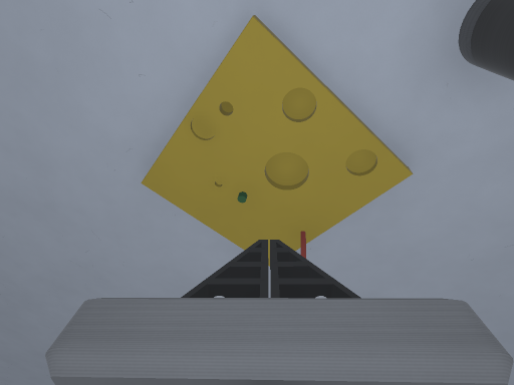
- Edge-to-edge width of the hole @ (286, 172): 3.8 centimeters
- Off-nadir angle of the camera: 37°
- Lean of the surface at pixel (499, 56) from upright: 0°
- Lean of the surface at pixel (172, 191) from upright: 90°
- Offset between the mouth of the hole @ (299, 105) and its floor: 0.6 centimeters
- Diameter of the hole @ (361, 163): 2.4 centimeters
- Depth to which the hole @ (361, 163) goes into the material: 0.5 centimeters
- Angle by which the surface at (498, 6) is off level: 90°
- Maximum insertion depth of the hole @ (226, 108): 0.7 centimeters
